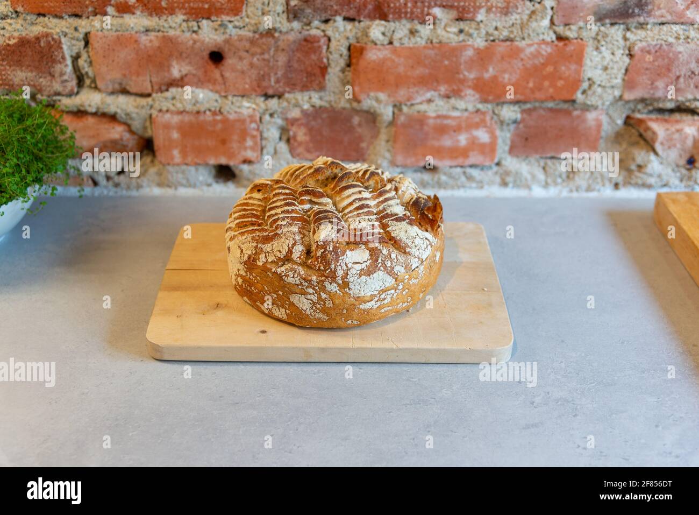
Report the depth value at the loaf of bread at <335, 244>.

Approx. 37.5 in

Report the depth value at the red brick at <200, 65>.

Approx. 48.0 in

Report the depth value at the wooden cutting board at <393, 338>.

Approx. 38.4 in

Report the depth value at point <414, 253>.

Approx. 38.3 in

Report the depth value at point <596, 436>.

Approx. 35.0 in

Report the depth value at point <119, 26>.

Approx. 47.2 in

